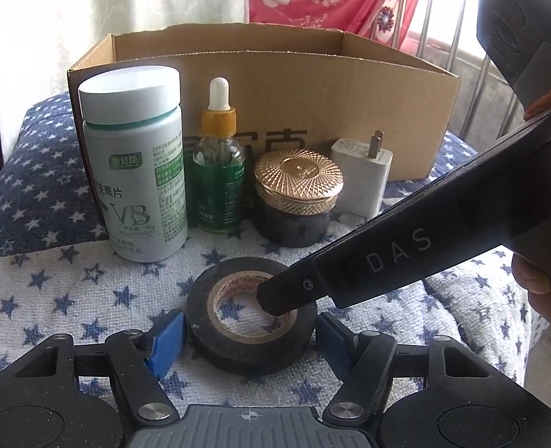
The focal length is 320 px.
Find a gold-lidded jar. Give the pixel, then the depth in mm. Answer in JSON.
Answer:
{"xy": [296, 194], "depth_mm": 187}

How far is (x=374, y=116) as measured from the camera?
0.776 feet

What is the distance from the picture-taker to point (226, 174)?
190 millimetres

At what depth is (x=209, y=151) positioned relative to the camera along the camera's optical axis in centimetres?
18.7

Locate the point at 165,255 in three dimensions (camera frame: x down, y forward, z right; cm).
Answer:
(1.9, 18.9, -6.7)

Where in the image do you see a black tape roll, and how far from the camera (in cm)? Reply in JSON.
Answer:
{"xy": [250, 354], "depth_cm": 13.7}

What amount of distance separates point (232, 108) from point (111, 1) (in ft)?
2.926

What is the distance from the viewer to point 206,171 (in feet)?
0.616

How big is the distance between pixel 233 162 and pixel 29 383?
16.0cm

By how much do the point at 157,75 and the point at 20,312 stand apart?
6.05 inches

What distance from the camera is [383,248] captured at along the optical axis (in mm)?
82

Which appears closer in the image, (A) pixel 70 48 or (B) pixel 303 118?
(B) pixel 303 118

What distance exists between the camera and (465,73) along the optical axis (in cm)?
93.4

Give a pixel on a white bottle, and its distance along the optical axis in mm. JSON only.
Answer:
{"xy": [136, 164], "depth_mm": 143}

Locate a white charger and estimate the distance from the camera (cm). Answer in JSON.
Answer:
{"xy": [363, 177], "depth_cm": 22.2}

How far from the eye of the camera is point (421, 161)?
11.47 inches

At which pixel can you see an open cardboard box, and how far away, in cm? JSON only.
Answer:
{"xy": [337, 99], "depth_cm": 21.7}

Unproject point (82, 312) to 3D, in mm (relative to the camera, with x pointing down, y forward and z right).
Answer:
(48, 152, -107)

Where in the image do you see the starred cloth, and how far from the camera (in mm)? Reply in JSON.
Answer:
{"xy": [34, 281], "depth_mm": 159}

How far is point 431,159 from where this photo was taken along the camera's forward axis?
11.64 inches

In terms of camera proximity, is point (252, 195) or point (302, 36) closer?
point (252, 195)

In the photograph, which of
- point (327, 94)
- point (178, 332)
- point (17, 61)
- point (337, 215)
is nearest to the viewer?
point (178, 332)

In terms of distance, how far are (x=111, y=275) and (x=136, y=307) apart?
1.16 inches
